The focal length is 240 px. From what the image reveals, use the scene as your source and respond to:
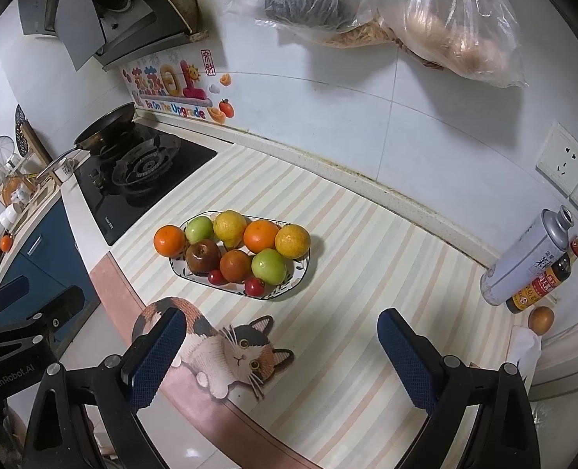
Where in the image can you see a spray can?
(524, 258)

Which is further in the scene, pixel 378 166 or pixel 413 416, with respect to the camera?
pixel 378 166

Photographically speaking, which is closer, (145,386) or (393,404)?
(145,386)

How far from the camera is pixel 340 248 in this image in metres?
0.45

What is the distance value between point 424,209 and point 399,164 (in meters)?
0.11

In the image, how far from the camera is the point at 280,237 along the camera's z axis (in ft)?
1.28

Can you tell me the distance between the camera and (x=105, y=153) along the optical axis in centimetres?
70.9

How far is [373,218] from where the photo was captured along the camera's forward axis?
482 mm

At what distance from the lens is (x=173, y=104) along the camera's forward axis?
0.75 m

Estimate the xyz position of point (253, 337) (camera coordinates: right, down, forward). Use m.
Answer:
(-0.057, 0.166, 0.362)

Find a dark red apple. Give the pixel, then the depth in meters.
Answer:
[203,255], 0.386 meters

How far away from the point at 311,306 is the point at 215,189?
1.195ft

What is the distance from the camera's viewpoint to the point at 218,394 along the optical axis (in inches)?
12.05

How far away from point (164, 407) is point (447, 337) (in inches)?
49.84

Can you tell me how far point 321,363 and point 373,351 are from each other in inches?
3.34

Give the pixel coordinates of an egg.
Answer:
[541,319]

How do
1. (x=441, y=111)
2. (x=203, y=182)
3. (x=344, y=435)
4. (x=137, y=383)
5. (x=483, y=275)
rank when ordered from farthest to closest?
(x=203, y=182) > (x=483, y=275) > (x=441, y=111) > (x=344, y=435) > (x=137, y=383)

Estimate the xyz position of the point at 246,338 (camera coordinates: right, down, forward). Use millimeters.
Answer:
(-67, 168, 362)

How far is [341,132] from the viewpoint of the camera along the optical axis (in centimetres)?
44.8

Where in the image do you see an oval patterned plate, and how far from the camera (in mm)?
(297, 276), 396 mm

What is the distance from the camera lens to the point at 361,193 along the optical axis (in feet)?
1.70

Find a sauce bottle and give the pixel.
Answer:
(548, 278)
